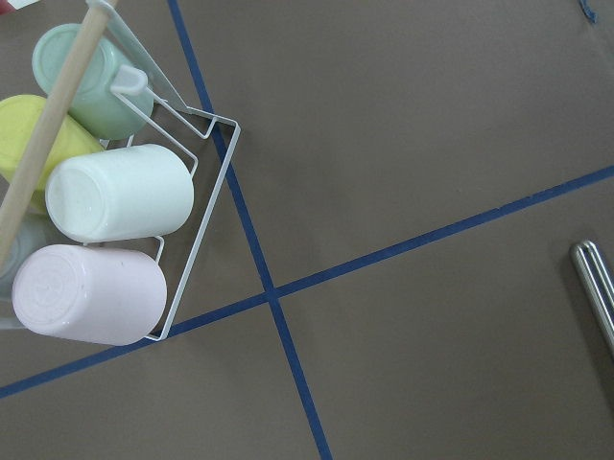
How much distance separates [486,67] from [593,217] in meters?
0.18

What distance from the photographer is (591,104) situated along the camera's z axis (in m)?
0.44

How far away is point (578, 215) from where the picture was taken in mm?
426

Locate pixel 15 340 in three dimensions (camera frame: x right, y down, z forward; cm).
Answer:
(-28.9, 10.7, 44.1)

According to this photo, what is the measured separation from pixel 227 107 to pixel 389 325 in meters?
0.27

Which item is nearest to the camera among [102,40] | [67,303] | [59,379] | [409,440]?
[67,303]

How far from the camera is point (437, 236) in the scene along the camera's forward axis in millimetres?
431

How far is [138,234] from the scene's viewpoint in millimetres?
329

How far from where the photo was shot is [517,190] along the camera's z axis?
1.421 feet

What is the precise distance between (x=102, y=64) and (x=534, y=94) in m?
0.40

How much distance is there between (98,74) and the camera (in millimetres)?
312

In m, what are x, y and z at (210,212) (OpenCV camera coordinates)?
(-0.097, -0.021, 0.448)

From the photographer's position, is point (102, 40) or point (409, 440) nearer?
point (102, 40)

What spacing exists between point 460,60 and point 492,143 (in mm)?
93

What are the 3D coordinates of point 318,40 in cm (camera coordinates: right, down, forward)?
(1.2, -20.3, 47.1)

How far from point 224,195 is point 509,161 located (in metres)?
0.28

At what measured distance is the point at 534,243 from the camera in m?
0.42

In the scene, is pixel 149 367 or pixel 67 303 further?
pixel 149 367

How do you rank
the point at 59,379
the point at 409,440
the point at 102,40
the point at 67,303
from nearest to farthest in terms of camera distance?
1. the point at 67,303
2. the point at 102,40
3. the point at 409,440
4. the point at 59,379

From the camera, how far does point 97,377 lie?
1.412ft

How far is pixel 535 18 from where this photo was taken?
46.0 centimetres

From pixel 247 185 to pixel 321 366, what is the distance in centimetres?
19.2

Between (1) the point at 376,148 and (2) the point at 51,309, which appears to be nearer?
(2) the point at 51,309
